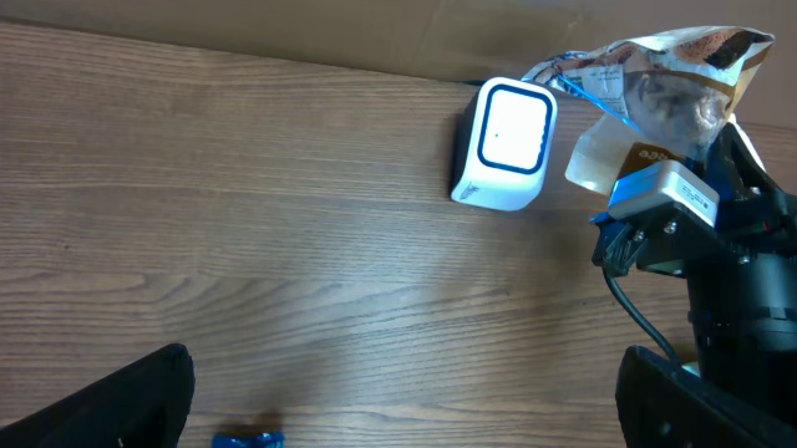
Please estimate the fingertips' distance from the white barcode scanner. A rough figure will do. Reply in plain English. I estimate 0.37 m.
